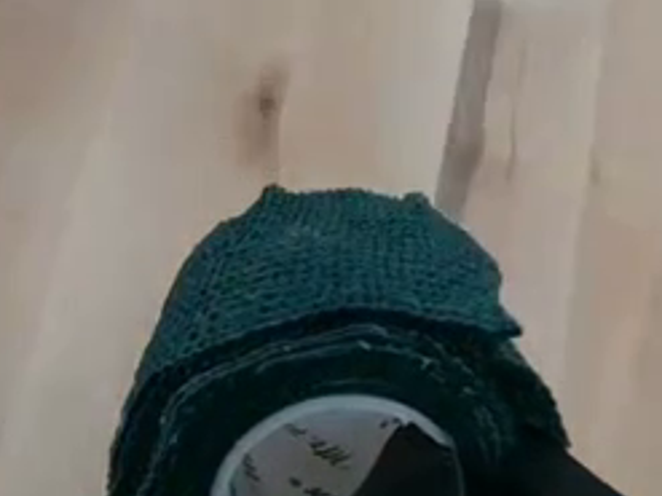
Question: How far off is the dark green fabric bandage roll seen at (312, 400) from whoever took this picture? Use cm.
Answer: About 8.8 cm.

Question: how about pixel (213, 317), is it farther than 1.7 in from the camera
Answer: Yes.

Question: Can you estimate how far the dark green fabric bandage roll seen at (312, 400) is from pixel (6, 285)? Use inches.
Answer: About 5.8 in.

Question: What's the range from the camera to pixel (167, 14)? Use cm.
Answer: About 23.9 cm.

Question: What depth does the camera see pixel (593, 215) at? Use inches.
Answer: About 9.8 in.

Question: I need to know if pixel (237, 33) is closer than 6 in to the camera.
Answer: No.

